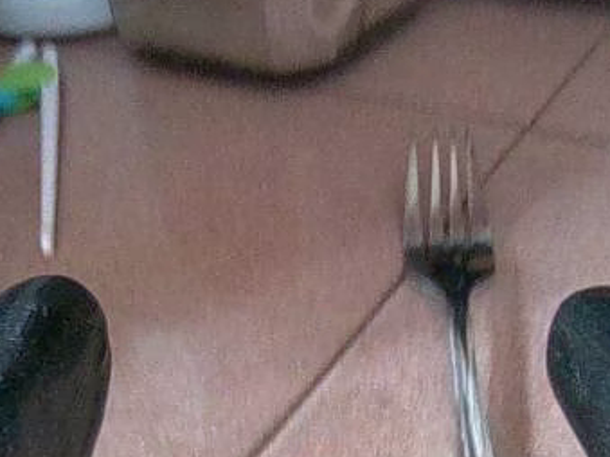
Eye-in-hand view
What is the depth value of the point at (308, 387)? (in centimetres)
The point at (308, 387) sits about 16.9 centimetres away.
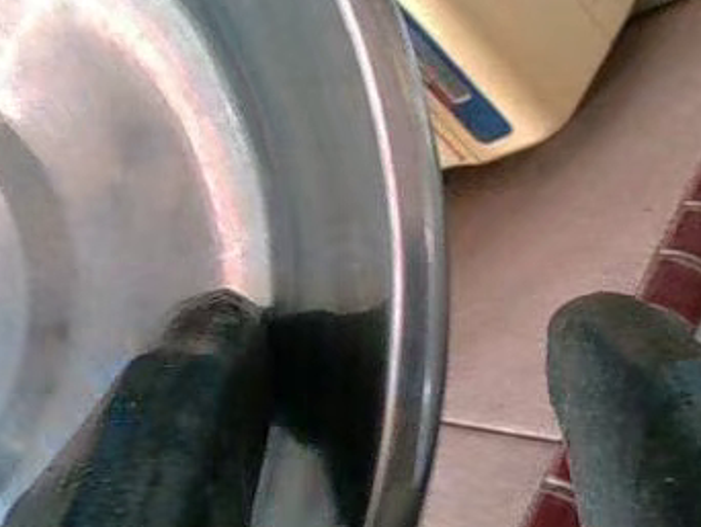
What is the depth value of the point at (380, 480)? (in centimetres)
The point at (380, 480) sits about 7.5 centimetres away.
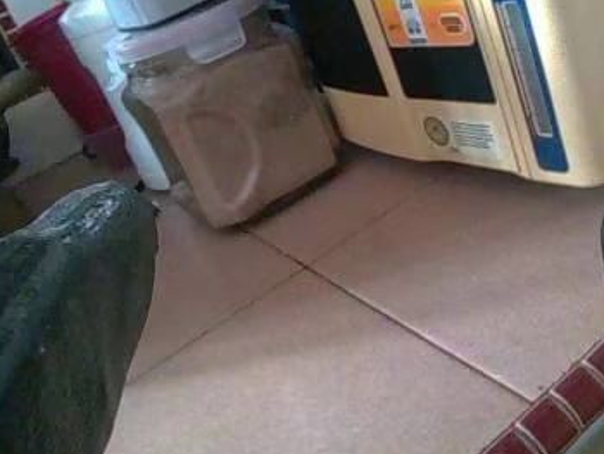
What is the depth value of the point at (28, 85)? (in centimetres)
The point at (28, 85) sits about 65.5 centimetres away.
